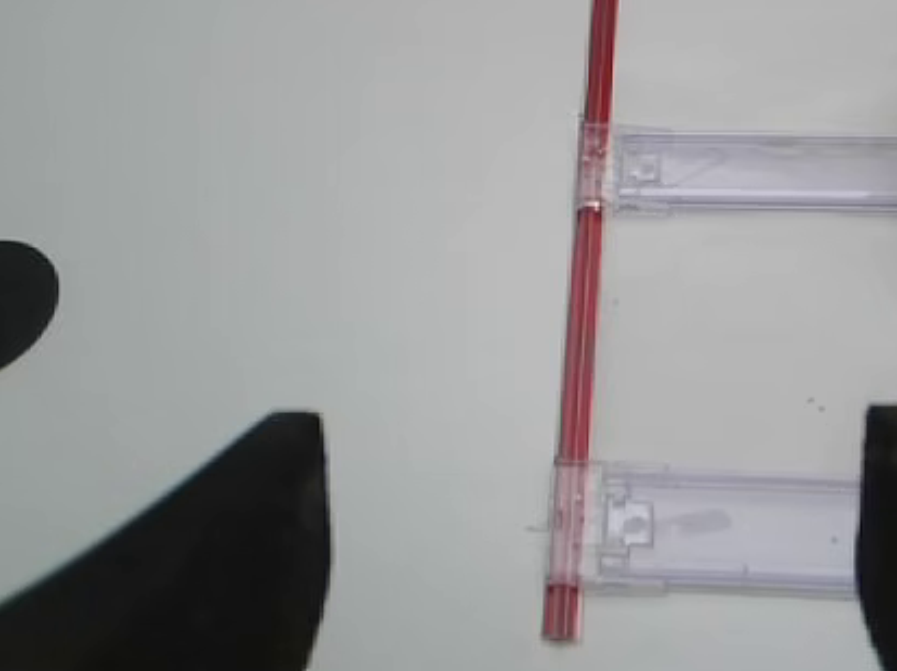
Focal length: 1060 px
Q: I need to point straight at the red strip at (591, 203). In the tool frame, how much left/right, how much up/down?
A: Move 0.4 centimeters to the right and 6.5 centimeters down.
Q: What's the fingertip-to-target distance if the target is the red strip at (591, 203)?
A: 28.3 centimeters, roughly.
